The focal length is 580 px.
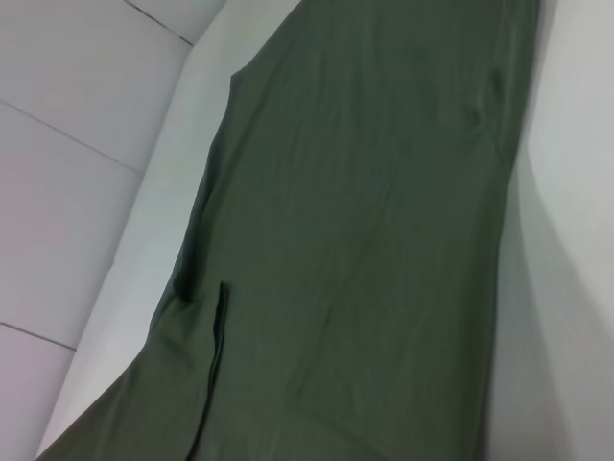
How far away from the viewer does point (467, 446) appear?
279 mm

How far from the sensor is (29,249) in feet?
3.37

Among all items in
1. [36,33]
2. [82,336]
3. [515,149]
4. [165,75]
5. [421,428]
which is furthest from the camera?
[165,75]

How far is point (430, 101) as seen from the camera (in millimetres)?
399

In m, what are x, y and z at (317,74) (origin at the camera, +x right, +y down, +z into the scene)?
(0.005, -0.164, 0.604)

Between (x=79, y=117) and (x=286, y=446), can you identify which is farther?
(x=79, y=117)

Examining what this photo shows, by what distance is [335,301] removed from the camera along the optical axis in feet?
1.26

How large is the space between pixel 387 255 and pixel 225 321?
20.3 centimetres

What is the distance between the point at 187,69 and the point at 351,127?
941mm

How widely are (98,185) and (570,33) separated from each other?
1.00m

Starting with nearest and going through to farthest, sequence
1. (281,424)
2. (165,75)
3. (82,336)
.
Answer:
(281,424), (82,336), (165,75)

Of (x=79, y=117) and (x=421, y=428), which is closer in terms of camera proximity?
(x=421, y=428)

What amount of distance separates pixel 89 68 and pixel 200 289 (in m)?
0.83

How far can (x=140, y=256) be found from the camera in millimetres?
916

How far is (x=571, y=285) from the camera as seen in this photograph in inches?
10.44

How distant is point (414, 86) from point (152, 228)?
2.045 feet

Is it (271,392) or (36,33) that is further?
(36,33)

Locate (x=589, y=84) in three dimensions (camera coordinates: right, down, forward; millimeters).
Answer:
(142, -76, 302)

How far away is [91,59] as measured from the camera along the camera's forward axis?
123.7 centimetres

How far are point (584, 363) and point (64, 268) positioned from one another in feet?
3.22

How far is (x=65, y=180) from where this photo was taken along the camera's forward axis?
1112 mm

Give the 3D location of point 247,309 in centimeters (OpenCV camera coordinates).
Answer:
(-5.5, 6.5, 48.7)

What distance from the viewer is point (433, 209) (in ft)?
1.15
